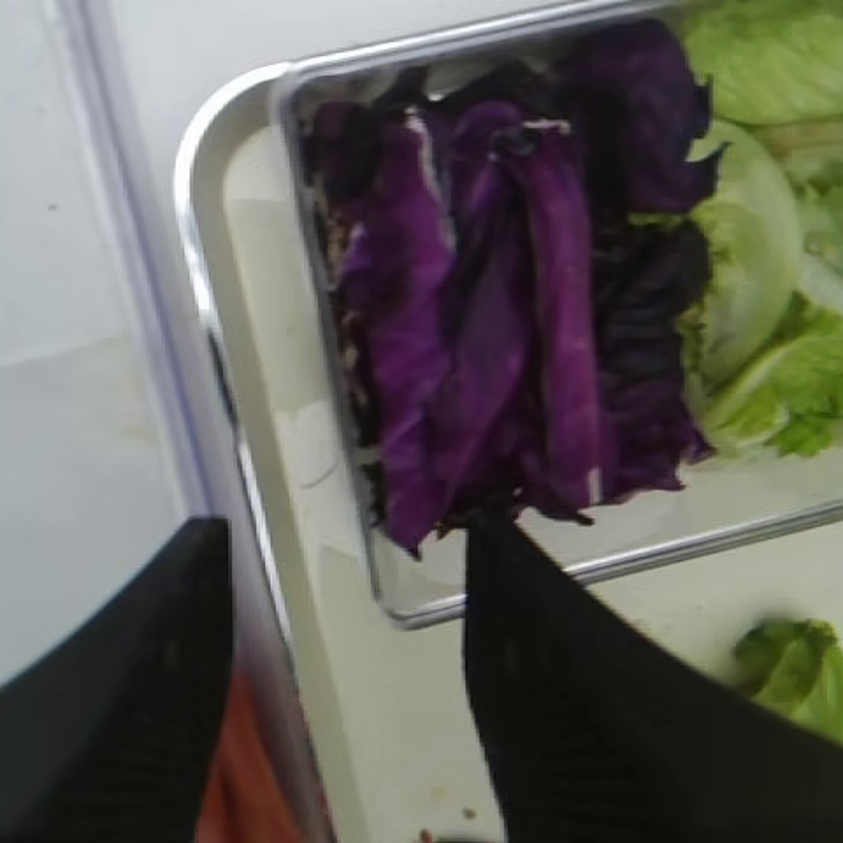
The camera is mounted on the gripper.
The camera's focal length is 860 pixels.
how far is the cabbage at (483, 317) off the gripper centerline, left or right? Use centimeters. Answer in JSON. Positive means left.
=> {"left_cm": -4}
Along the gripper's forward direction, how far do the fingertips have left to the cabbage at (483, 317)? Use centimeters. Answer in JSON.
=> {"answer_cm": 11}
